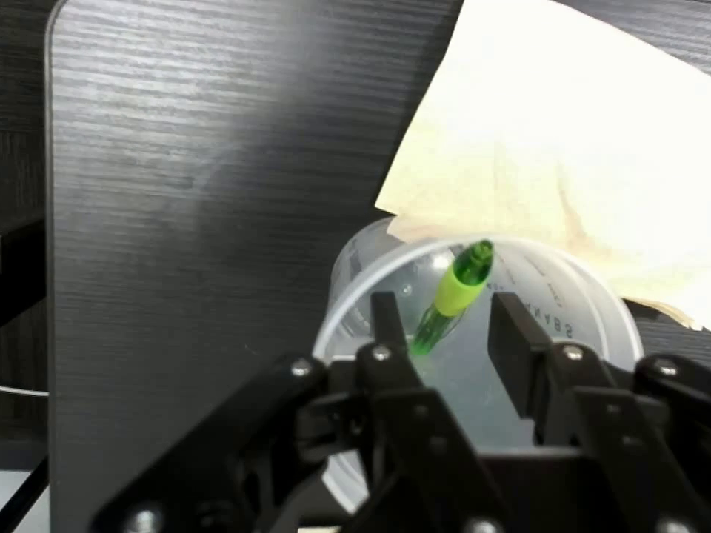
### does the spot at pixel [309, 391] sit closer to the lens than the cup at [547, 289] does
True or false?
true

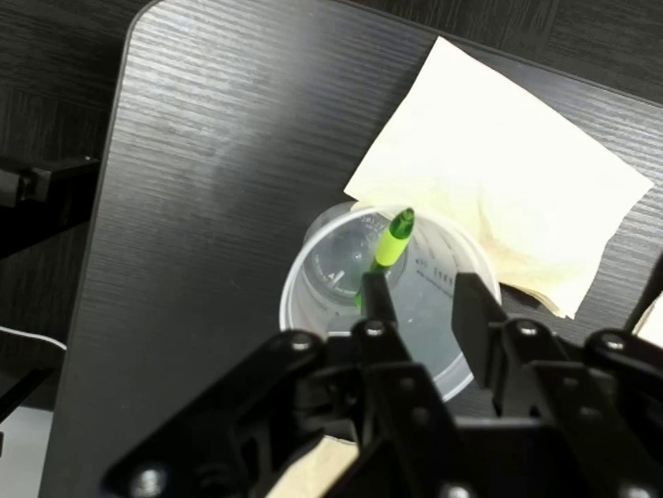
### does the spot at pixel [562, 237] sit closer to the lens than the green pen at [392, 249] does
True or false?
false

